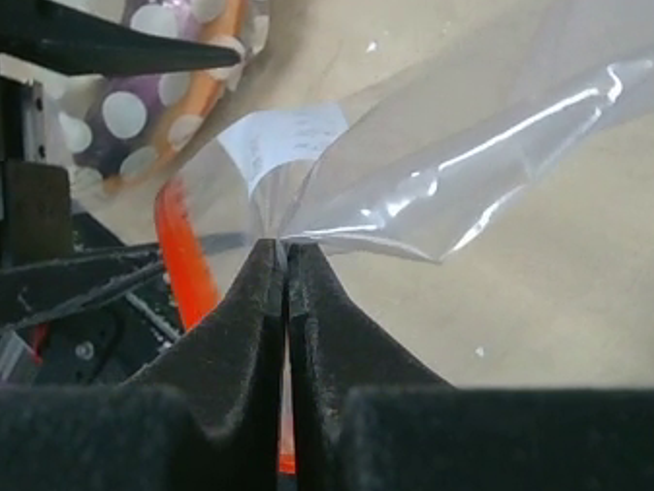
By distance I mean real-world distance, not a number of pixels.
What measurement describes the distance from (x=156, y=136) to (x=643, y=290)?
1.030 feet

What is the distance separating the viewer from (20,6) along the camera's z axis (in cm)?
24.6

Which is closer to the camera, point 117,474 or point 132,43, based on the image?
point 117,474

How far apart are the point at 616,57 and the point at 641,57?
14 millimetres

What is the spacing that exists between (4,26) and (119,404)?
0.241 m

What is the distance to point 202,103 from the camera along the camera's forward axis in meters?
0.514

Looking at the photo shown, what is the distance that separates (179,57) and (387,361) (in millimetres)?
227

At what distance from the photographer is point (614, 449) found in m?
0.034

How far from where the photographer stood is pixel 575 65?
17.98 inches

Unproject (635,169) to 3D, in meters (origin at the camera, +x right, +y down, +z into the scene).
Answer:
(0.179, -0.044, 0.446)

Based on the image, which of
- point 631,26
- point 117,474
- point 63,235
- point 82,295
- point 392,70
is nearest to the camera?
point 117,474

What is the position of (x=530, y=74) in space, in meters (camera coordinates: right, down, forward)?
(0.125, -0.105, 0.467)

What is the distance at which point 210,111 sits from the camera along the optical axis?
0.562 metres

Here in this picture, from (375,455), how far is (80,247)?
0.625 metres

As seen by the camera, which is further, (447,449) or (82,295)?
(82,295)

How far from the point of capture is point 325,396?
0.243 ft

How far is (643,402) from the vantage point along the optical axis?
0.035 metres

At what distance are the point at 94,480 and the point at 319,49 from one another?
1.693 feet

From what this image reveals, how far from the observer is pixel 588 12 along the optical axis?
0.455 m

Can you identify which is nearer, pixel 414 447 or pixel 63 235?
pixel 414 447

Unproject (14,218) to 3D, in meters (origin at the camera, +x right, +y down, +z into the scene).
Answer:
(-0.112, -0.010, 0.268)

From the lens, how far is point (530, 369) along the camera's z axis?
1.548ft

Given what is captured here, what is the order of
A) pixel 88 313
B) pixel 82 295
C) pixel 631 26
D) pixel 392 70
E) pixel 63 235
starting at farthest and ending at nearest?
1. pixel 88 313
2. pixel 392 70
3. pixel 631 26
4. pixel 63 235
5. pixel 82 295
